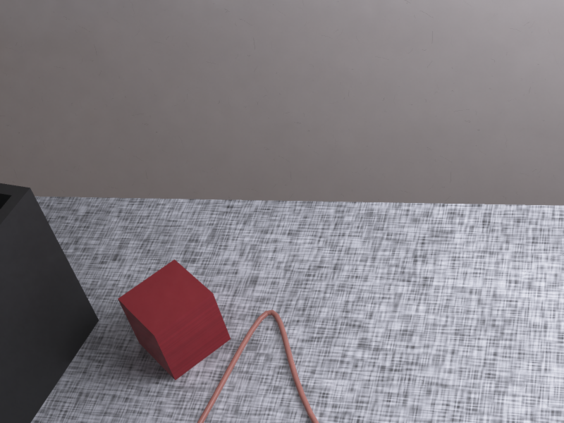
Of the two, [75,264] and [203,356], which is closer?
[203,356]

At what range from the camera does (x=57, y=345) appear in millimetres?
621

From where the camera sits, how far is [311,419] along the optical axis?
56.1 centimetres

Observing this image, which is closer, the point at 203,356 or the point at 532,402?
the point at 532,402

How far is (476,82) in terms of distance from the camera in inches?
33.24

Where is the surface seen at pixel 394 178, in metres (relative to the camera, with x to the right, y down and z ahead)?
(0.107, -0.031, 0.947)

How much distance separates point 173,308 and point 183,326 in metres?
0.012

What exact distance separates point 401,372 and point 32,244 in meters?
0.229

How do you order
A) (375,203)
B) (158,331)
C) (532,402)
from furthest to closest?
(375,203) > (158,331) > (532,402)

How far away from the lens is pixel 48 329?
61.1 centimetres

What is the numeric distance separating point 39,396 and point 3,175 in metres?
0.523

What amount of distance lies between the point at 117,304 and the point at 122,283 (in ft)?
0.062

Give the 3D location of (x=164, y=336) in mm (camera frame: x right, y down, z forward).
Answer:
(-69, 73, 584)

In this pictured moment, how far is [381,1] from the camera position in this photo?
2.659ft

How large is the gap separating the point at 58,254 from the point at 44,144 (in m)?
0.449

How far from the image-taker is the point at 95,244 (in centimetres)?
71.3

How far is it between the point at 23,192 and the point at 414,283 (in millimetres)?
244

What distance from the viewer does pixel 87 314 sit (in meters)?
0.645

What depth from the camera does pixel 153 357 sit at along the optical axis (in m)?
0.624

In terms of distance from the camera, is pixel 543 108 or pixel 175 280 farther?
pixel 543 108

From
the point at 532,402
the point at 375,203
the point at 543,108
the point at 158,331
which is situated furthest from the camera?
the point at 543,108

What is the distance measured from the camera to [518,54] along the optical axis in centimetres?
81.5

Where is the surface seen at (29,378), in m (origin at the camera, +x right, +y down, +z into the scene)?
(-0.152, 0.101, 0.600)
